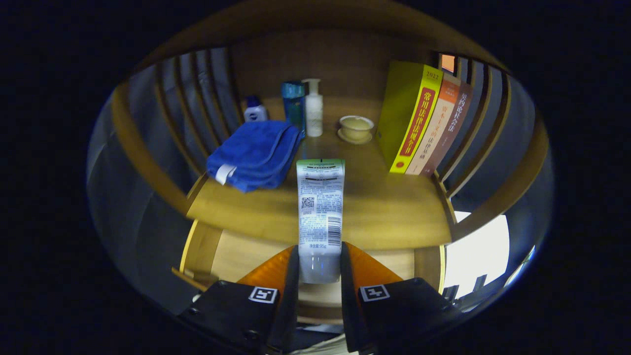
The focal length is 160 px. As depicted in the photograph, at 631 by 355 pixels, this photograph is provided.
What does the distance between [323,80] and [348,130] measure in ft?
0.584

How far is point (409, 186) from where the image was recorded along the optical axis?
34.7cm

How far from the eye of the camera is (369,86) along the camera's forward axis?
342mm

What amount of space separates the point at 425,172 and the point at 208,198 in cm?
55.8

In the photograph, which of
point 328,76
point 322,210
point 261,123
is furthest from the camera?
point 261,123

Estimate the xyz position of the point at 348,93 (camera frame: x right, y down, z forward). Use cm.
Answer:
(7.8, -28.4, 37.1)

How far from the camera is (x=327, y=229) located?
132 mm

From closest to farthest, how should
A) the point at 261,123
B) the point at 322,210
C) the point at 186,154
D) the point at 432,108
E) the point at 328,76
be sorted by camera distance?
the point at 322,210
the point at 432,108
the point at 186,154
the point at 328,76
the point at 261,123

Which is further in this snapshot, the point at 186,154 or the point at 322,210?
the point at 186,154

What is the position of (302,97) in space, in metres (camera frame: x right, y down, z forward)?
(-0.044, -0.243, 0.341)

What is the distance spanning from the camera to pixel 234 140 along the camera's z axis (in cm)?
37.6

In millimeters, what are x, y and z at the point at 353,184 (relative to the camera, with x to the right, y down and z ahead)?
(75, 2, 357)

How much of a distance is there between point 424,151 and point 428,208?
14.9 centimetres

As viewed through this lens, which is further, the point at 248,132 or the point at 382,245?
the point at 248,132

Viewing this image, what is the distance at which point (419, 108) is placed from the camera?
8.70 inches

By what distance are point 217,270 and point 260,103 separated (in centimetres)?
57.7

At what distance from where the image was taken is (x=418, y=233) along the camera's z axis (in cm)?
26.5

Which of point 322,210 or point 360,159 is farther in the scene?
point 360,159

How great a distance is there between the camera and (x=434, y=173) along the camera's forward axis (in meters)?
0.347

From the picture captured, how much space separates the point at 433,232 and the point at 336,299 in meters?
0.283

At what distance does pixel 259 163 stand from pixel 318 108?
219 millimetres

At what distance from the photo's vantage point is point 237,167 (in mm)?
320

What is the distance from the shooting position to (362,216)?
302mm
